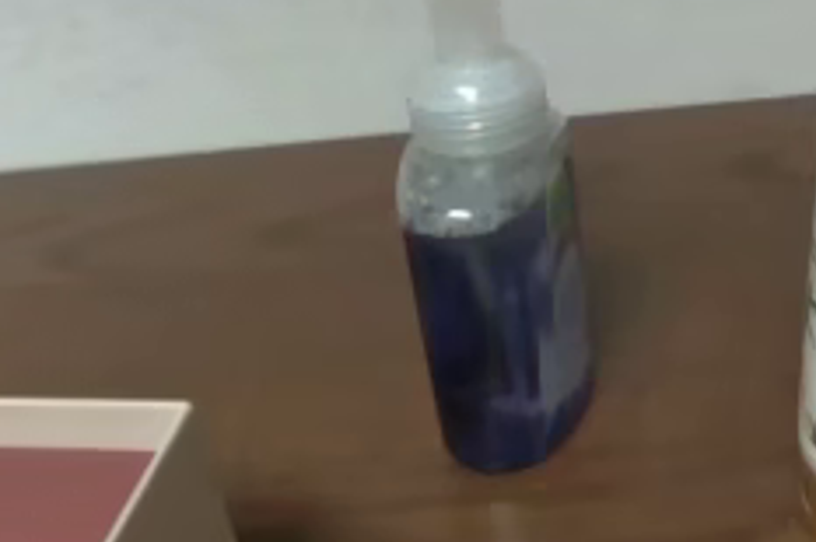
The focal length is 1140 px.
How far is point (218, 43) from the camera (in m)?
0.57
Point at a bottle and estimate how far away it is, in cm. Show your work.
Location: (488, 180)
Endpoints: (397, 200), (571, 178)
Apparent span = sqrt((571 - 397)^2 + (200 - 178)^2) = 175 px
Actual span: about 5.4 cm
Depth = focal length * actual span / apparent span = 1140 * 5.4 / 175 = 35.2 cm
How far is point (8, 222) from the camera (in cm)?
57.2
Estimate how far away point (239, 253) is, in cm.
51.9
